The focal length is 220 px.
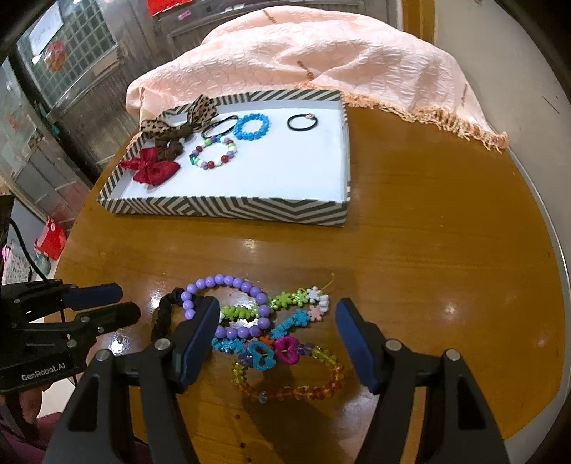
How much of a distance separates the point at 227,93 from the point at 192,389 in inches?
19.27

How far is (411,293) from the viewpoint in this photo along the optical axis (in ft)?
0.50

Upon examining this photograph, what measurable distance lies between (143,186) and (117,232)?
0.08 m

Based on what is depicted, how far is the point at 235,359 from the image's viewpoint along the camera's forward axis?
0.15 m

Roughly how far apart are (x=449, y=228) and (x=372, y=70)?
0.29 m

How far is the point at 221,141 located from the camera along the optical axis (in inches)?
11.07

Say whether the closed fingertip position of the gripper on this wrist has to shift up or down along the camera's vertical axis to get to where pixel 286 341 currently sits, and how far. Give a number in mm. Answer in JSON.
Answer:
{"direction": "down", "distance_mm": 34}

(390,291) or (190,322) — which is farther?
(390,291)

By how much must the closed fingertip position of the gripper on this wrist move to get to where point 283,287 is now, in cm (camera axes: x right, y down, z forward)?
(0.5, -0.1, 4.5)

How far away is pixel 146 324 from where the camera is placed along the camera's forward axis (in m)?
0.18

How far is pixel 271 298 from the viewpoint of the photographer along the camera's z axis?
0.17m

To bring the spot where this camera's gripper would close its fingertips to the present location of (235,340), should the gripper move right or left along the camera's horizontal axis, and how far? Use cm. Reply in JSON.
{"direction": "left", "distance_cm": 3.2}

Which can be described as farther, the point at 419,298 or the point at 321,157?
the point at 321,157

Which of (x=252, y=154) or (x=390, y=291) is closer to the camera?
(x=390, y=291)

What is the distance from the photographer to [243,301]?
173mm

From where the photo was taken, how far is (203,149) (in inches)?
11.24

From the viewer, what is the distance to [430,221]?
17.7 cm

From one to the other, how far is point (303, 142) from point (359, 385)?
0.27m

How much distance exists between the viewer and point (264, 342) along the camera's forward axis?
0.489 feet

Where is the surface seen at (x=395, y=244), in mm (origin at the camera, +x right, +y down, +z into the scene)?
(106, 0, 174)

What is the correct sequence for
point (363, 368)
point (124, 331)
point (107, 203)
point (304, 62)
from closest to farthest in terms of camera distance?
point (363, 368) < point (124, 331) < point (107, 203) < point (304, 62)

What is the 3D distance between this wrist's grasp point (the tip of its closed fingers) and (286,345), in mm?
42

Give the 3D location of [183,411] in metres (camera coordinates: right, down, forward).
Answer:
(-0.079, 0.144, 0.134)

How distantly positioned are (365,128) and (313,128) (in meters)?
0.08

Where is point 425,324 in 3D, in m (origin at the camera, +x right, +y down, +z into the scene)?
(0.119, 0.065, 0.137)

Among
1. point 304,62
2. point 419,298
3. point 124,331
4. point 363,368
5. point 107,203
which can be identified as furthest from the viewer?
point 304,62

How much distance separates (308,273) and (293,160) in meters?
0.14
